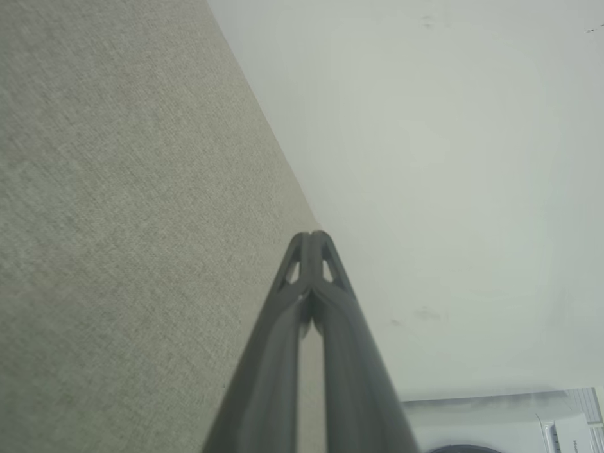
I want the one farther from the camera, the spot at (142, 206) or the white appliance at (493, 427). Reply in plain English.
The white appliance at (493, 427) is the more distant one.
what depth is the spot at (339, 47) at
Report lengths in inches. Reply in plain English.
Maybe 20.9 inches.
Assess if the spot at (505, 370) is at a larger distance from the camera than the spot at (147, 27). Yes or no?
Yes
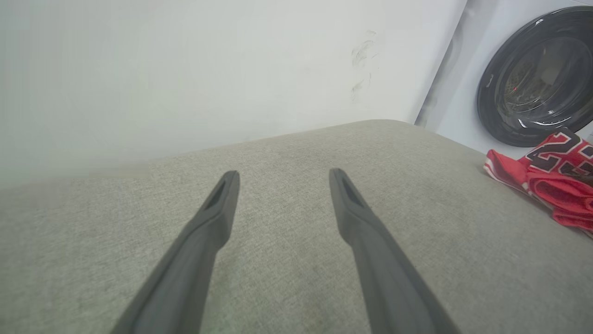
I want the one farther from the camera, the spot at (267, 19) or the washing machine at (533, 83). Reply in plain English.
The washing machine at (533, 83) is the more distant one.
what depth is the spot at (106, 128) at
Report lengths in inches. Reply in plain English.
Maybe 14.0 inches.
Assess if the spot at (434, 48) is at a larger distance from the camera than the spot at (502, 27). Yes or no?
Yes
